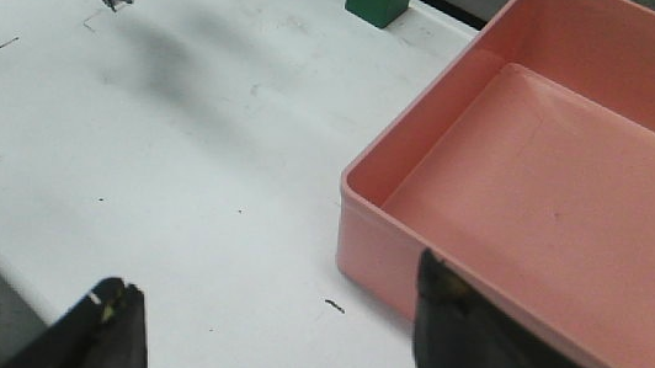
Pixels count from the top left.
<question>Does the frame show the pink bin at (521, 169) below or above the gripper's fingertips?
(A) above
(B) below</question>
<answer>(A)</answer>
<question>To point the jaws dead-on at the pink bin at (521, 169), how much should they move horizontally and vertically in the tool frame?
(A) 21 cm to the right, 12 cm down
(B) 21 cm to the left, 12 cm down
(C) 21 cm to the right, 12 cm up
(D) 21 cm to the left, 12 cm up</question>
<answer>(A)</answer>
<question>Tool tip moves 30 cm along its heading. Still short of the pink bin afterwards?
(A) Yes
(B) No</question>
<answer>(A)</answer>
